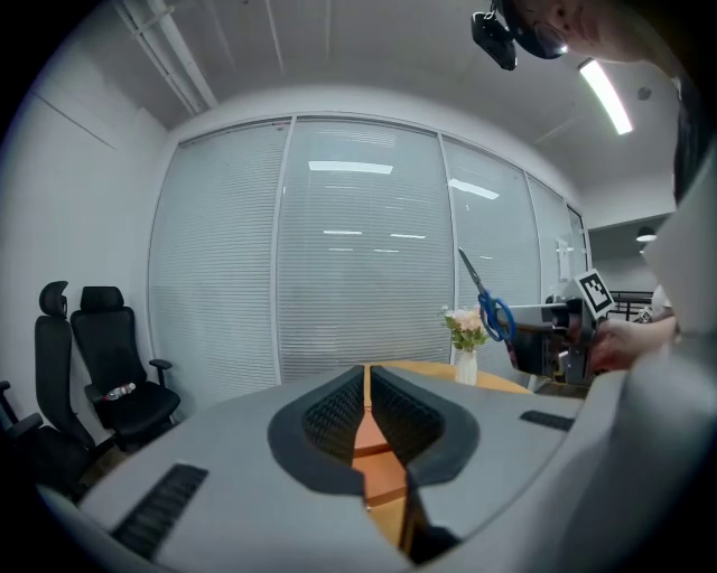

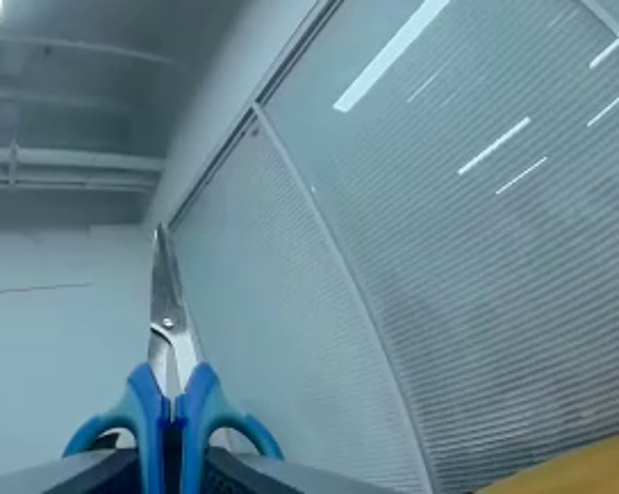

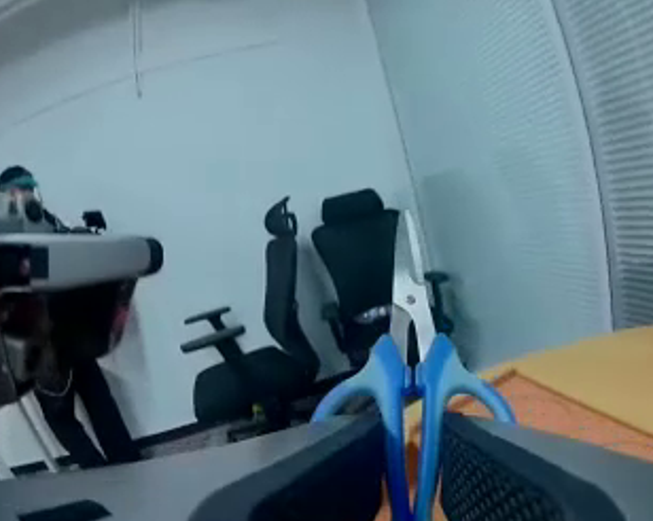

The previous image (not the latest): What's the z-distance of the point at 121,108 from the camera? 213.5 centimetres.
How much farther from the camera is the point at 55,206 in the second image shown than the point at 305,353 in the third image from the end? 103.6 centimetres.
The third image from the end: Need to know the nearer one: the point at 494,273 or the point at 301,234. The point at 301,234.
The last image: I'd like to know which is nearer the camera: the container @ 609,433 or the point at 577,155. The container @ 609,433.
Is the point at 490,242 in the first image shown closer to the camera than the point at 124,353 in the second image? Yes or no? Yes.
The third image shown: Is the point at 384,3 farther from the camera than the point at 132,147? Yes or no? No.
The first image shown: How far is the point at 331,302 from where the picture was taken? 91.8 centimetres.
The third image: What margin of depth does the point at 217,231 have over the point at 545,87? 114.0 centimetres.
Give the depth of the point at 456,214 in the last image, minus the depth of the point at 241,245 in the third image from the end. 43.8 centimetres.
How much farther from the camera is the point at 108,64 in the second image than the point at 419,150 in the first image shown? 99.5 centimetres.
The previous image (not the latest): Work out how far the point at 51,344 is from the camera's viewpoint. 147.6 centimetres.
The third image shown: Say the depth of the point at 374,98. 178.0 centimetres.
